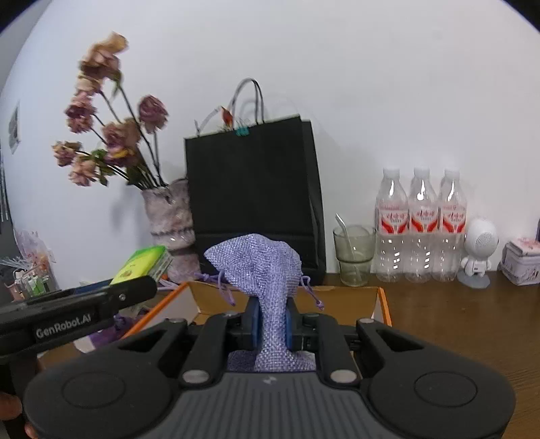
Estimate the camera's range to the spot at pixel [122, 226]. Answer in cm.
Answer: 76.9
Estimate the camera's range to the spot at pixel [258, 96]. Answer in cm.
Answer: 47.7
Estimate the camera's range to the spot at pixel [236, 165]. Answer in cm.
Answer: 44.7
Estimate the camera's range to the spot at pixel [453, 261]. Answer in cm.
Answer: 42.4
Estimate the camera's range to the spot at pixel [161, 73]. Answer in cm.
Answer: 51.4
